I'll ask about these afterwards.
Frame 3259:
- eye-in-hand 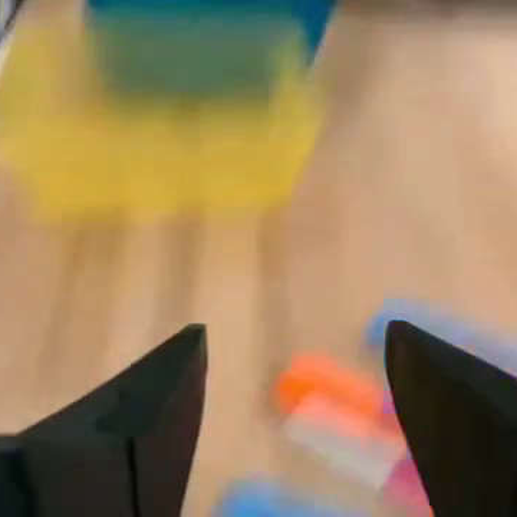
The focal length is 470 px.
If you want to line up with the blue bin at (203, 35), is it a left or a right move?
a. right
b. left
b.
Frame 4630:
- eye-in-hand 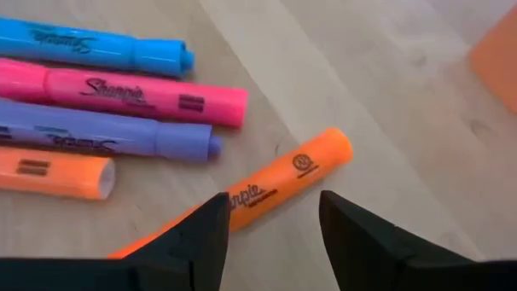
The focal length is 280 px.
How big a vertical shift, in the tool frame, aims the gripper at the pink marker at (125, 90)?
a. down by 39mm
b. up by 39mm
b.
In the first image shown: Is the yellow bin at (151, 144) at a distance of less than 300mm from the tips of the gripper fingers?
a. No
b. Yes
b.
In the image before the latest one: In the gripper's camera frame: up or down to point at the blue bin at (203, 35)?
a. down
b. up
b.
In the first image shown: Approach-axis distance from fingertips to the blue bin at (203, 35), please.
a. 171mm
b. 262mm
b.
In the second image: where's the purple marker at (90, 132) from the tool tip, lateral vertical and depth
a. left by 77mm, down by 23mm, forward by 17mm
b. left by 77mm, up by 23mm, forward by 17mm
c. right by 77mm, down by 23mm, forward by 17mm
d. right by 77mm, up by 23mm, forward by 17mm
b.
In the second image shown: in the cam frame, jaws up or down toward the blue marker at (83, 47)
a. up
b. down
a.
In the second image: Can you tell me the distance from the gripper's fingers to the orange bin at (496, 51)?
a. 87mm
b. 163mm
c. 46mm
b.
